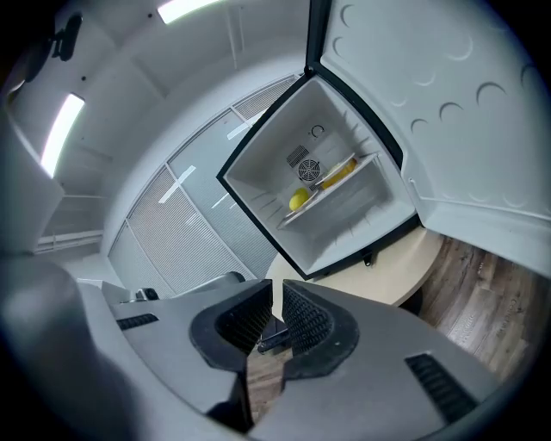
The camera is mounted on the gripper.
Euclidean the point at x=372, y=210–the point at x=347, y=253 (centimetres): 18
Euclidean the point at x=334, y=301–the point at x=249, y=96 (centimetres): 205
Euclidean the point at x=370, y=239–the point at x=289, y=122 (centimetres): 39
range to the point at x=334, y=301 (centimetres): 7
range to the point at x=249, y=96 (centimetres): 130
